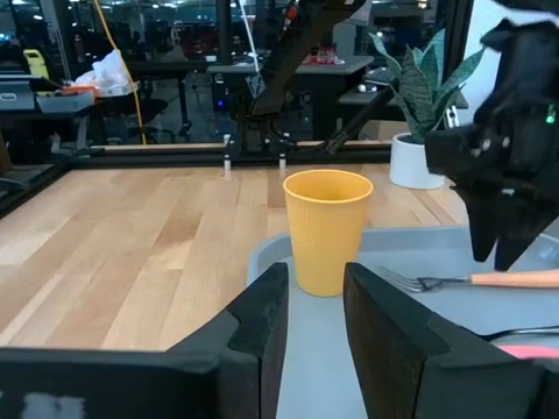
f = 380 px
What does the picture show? A gripper's dark fingers face a yellow cup on a gray tray with utensils, on a wooden table with robot arms and a potted plant nearby.
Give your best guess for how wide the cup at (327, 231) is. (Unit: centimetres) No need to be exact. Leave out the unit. 7
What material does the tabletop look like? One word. Wood
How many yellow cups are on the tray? Just one
